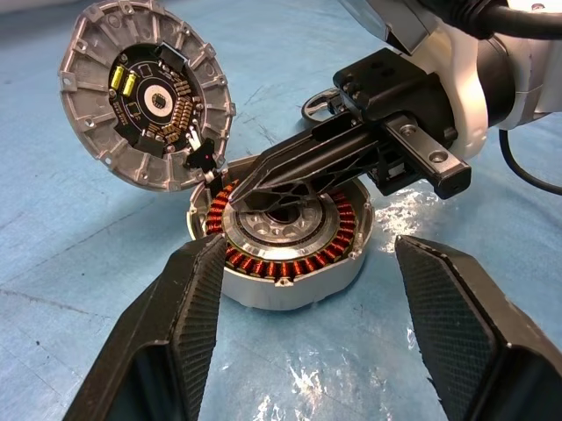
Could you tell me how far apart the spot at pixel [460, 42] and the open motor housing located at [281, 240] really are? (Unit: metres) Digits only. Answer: 0.108
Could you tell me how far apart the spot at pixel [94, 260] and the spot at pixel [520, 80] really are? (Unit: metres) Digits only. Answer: 0.225
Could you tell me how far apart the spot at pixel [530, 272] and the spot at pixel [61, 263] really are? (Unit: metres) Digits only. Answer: 0.259
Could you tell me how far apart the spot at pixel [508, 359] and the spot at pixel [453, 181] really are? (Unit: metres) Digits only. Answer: 0.073
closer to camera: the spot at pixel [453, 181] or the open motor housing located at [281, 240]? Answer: spot at pixel [453, 181]
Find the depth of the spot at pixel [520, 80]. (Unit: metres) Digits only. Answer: 0.144
